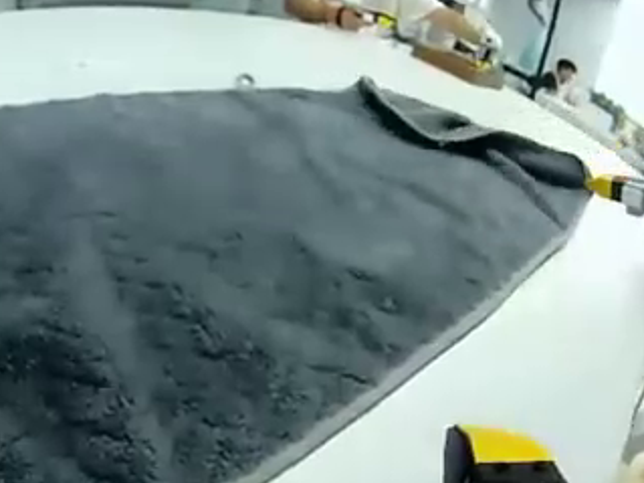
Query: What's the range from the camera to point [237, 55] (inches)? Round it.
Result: 24 in
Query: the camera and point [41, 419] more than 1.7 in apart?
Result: yes
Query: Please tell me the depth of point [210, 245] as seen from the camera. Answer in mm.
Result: 200 mm
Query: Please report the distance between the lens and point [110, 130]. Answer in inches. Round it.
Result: 11 in
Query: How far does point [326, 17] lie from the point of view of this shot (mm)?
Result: 1409 mm
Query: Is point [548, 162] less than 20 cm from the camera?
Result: no
